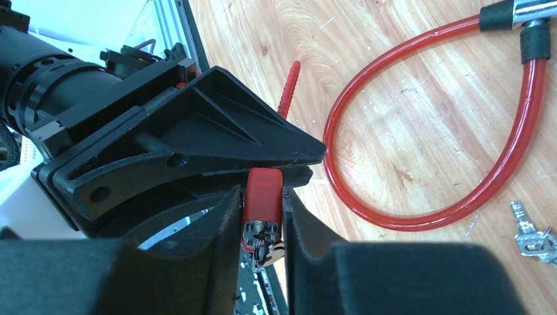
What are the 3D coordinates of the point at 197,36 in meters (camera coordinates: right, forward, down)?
(-0.149, 0.536, -0.228)

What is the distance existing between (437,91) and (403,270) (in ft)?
0.920

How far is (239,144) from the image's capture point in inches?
5.84

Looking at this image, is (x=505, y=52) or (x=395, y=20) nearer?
(x=505, y=52)

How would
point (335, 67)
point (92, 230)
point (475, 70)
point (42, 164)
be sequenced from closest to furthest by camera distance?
point (42, 164) → point (92, 230) → point (475, 70) → point (335, 67)

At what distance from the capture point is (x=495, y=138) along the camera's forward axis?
234 mm

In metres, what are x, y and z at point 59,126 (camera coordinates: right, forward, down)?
(-0.084, 0.109, -0.011)

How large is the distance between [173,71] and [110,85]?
33 millimetres

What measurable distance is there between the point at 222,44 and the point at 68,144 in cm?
41.5

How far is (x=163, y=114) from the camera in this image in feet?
0.444

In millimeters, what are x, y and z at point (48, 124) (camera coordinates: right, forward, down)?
(-89, 109, -12)

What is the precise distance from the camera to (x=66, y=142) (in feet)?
0.363

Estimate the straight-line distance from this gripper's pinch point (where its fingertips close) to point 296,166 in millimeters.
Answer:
35

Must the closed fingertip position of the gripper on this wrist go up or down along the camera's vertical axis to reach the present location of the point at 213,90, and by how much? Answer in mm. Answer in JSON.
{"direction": "up", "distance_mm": 58}

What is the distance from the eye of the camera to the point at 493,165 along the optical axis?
9.20 inches

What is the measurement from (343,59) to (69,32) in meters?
0.701

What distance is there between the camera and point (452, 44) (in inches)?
10.20

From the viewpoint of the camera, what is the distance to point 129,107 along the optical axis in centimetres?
13.8

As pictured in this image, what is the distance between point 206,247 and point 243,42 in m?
0.431

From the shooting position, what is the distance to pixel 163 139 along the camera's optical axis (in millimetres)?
139

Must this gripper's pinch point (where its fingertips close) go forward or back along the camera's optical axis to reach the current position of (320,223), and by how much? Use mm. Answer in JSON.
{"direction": "back", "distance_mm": 54}

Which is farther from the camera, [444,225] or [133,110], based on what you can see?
[444,225]

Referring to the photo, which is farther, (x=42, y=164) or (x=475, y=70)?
(x=475, y=70)

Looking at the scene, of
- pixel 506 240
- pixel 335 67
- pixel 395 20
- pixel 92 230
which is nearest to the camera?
pixel 92 230

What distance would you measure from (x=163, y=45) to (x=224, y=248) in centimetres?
64.3

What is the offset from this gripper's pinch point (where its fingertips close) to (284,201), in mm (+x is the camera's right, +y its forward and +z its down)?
(10, -31, 0)

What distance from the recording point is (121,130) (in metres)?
0.120
